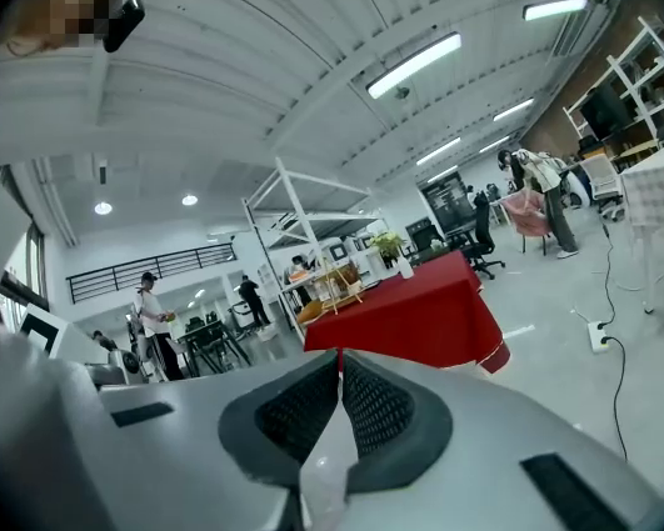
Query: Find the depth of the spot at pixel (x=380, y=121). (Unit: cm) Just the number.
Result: 268.6
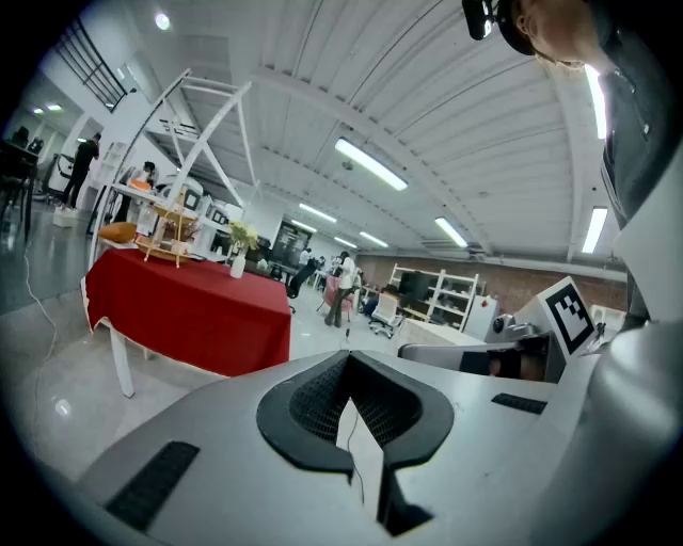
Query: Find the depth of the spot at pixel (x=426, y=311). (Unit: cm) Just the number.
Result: 423.1
